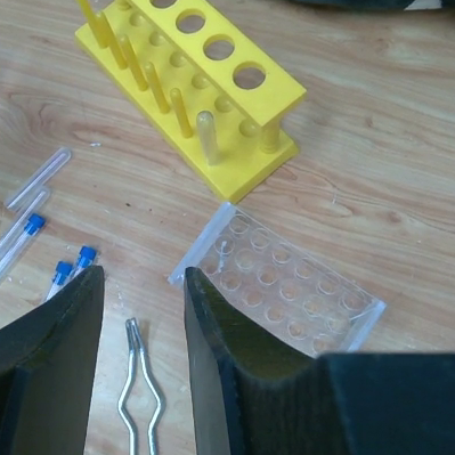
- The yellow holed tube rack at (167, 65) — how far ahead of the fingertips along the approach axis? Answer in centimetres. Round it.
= 29
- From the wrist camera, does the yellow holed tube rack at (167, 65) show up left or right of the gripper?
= right
